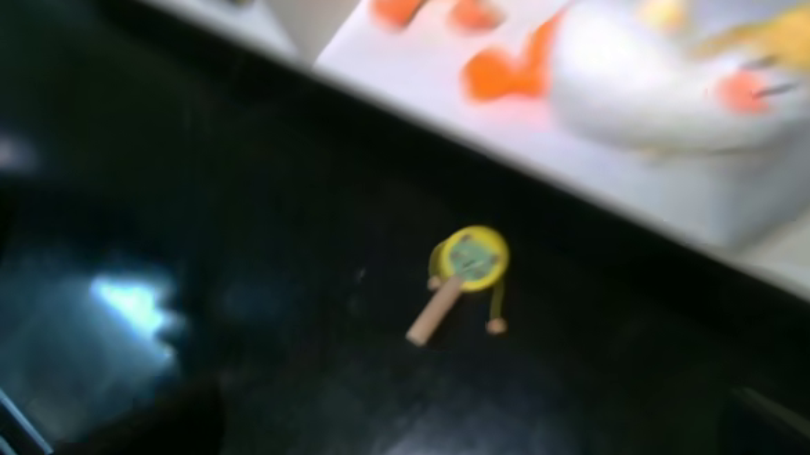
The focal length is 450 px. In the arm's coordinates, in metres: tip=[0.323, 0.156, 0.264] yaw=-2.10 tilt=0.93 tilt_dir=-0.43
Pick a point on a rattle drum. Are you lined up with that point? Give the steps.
Rattle drum: at (463, 270)
Going straight down, the gripper lands at: (511, 401)
Gap right in the picture ≈ -0.036 m
Gap up in the picture ≈ 0.099 m
Picture right, in the arm's axes = (cos(yaw), sin(yaw)) = (cos(-2.10), sin(-2.10)) = (-0.505, -0.863)
Picture up, in the arm's axes = (-sin(yaw), cos(yaw)) = (0.863, -0.505)
Move = gap right · picture right + gap up · picture up = -0.036 · (-0.505, -0.863) + 0.099 · (0.863, -0.505) = (0.104, -0.019) m
New position = tip + move = (0.323, 0.156) + (0.104, -0.019) = (0.427, 0.137) m
Length of the move = √(0.104² + (-0.019)²) = 0.106 m
Lined up (within 0.02 m)? 0.106 ≥ 0.02, so no
